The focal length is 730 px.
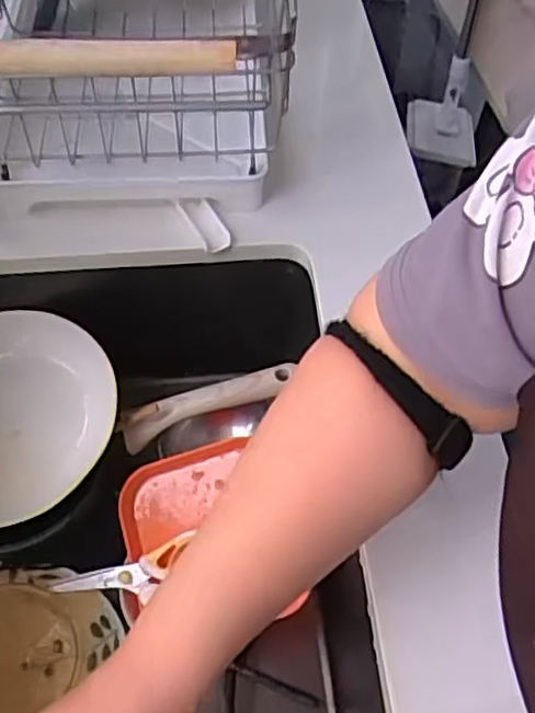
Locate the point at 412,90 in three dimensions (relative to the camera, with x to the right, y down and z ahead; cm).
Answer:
(26.6, -49.2, 135.8)

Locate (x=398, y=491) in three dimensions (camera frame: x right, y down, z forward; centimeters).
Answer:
(6.4, 6.6, 36.0)

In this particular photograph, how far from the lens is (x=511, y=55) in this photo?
1069mm

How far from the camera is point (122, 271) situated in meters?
0.621

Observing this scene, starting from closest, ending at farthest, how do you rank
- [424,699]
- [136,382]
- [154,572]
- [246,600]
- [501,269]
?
[501,269], [246,600], [424,699], [154,572], [136,382]

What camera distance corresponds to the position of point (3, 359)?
0.647m

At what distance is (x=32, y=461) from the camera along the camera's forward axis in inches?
23.76

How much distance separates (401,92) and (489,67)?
0.958ft

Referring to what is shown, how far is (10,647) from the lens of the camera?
57.9 centimetres

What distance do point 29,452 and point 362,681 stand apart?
13.25 inches

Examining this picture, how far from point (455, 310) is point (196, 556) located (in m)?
0.170

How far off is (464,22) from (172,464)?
2.507 ft

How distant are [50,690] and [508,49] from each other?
1.001 m

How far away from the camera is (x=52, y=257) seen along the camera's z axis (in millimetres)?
602

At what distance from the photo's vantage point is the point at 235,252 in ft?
2.019

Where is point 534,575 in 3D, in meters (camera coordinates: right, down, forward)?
(0.102, 0.084, 0.287)

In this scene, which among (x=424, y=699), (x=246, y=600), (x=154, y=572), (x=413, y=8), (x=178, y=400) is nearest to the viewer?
(x=246, y=600)

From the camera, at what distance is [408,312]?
0.329 m

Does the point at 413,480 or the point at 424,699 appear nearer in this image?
the point at 413,480

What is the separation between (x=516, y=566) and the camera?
30.2cm

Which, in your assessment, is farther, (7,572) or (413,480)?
(7,572)

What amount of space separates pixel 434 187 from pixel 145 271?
936mm

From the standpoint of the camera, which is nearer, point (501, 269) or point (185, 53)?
point (501, 269)
